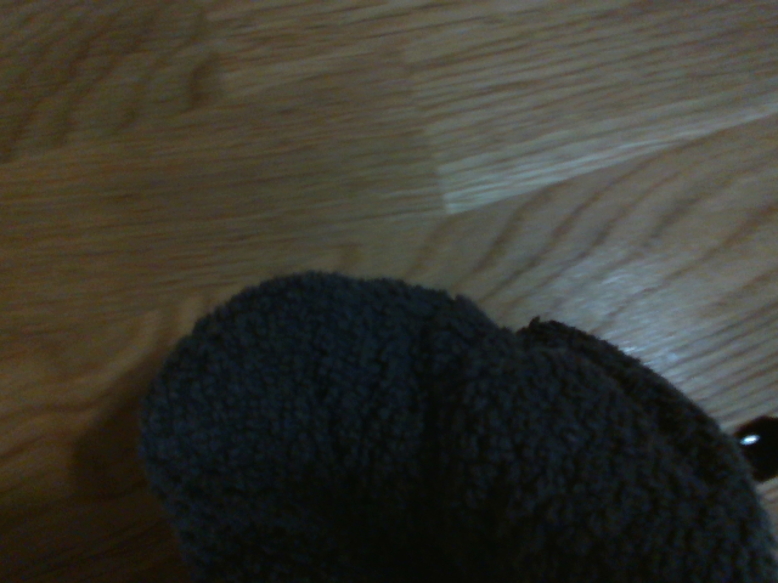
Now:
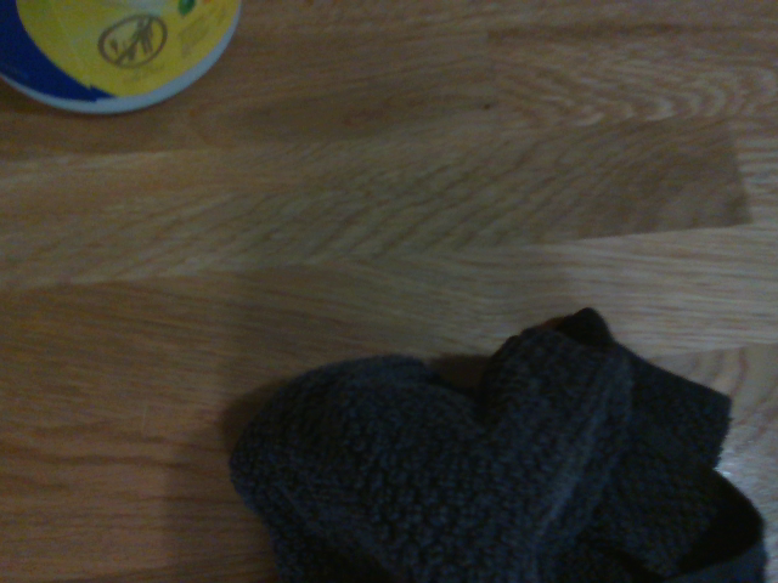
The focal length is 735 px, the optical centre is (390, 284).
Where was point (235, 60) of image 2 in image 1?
out of view
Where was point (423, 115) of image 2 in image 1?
out of view
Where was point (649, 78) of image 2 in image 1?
out of view
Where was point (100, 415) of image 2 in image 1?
out of view
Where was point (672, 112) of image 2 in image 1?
out of view
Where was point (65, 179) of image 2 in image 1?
out of view
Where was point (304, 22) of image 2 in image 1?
out of view
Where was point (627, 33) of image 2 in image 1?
out of view
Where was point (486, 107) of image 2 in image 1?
out of view
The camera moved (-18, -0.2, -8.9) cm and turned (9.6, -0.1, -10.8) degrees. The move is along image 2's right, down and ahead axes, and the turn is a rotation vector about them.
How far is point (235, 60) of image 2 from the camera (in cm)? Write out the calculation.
Match in image 1: out of view, so can't triangulate
Depth ≈ 28.3 cm
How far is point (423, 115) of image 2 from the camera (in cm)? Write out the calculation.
Match in image 1: out of view, so can't triangulate
Depth ≈ 28.5 cm
